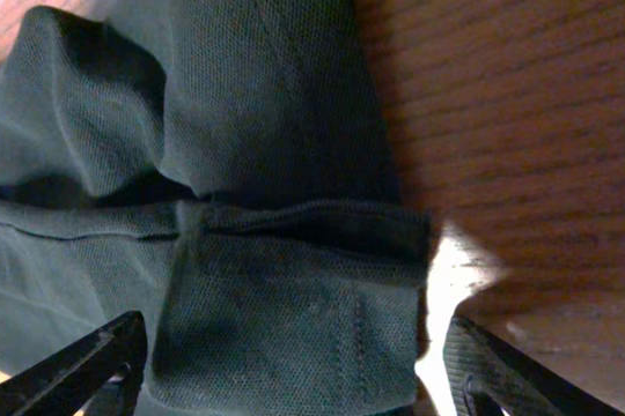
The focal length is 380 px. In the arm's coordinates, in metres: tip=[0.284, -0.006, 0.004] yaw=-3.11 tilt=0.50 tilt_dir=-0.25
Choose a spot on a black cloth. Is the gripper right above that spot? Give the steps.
Black cloth: at (164, 180)
Going straight down, the gripper lands at: (297, 344)
Error right in the image ≈ -0.051 m
Error up in the image ≈ 0.035 m
Image right, in the arm's axes = (cos(yaw), sin(yaw)) = (cos(-3.11), sin(-3.11)) = (-1.000, -0.032)
Image up, in the arm's axes = (-sin(yaw), cos(yaw)) = (0.032, -1.000)
Move = error right · image right + error up · image up = -0.051 · (-1.000, -0.032) + 0.035 · (0.032, -1.000) = (0.052, -0.033) m
Goal = tip + move = (0.284, -0.006) + (0.052, -0.033) = (0.336, -0.039) m
Distance to move = √(0.052² + (-0.033)²) = 0.062 m
Lined up (within 0.02 m)? 0.062 ≥ 0.02, so no
